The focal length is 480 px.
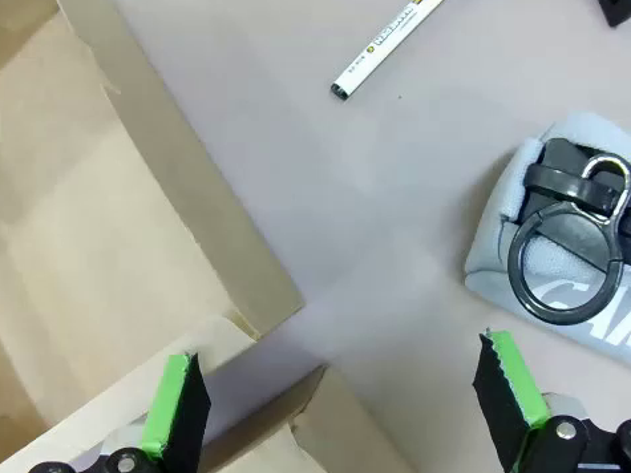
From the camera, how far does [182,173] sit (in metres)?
0.192

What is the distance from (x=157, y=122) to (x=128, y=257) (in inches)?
3.48

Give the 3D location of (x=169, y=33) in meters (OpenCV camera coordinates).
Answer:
(-0.088, -0.122, 0.264)

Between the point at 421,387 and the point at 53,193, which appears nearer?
the point at 421,387

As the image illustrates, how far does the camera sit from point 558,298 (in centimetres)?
19.2

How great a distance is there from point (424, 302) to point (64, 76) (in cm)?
25.5

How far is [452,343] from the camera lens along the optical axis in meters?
0.235

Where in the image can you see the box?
(207, 229)

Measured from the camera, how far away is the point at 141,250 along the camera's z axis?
0.255 meters

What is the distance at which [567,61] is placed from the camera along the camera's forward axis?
0.766 ft

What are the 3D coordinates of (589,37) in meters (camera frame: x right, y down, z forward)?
(0.159, -0.115, 0.232)

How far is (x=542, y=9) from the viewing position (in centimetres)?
23.6

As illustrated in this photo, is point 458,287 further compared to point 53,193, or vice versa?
point 53,193

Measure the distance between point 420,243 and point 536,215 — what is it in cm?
6.7

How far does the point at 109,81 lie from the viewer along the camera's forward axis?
0.569 feet

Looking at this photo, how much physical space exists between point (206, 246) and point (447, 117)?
5.75 inches

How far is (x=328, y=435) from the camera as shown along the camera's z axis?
17.7 centimetres
